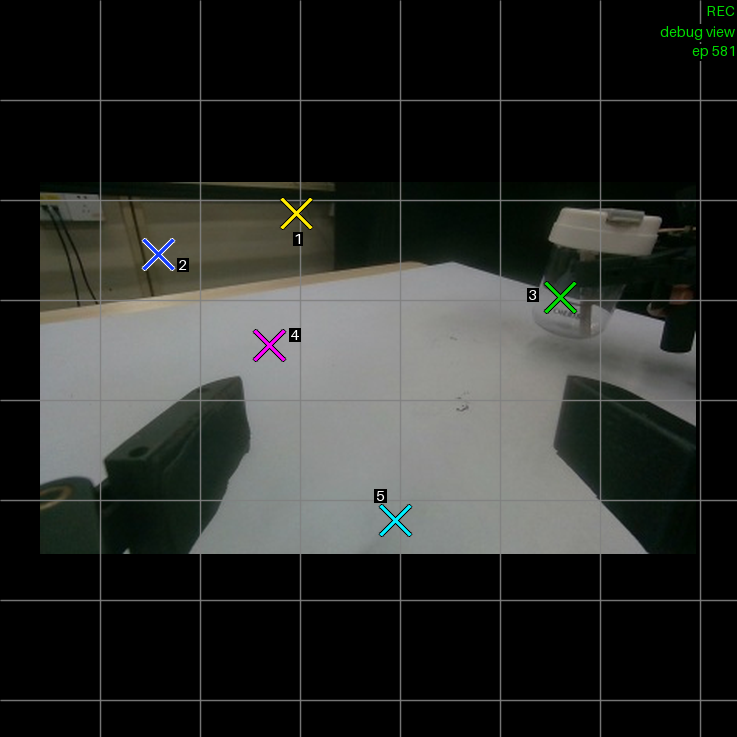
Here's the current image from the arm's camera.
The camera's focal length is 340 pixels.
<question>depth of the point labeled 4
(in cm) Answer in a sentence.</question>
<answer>The point labeled 4 sits about 31.9 cm away.</answer>
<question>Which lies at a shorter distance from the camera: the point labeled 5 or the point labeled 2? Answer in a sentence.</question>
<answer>The point labeled 5 sits closer.</answer>
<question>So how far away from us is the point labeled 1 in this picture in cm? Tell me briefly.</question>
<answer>Roughly 161.8 cm.</answer>
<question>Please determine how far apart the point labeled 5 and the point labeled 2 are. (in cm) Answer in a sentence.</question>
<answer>They're about 151.3 cm apart.</answer>
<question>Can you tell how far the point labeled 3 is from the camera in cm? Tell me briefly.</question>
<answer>Somewhere near 32.5 cm.</answer>
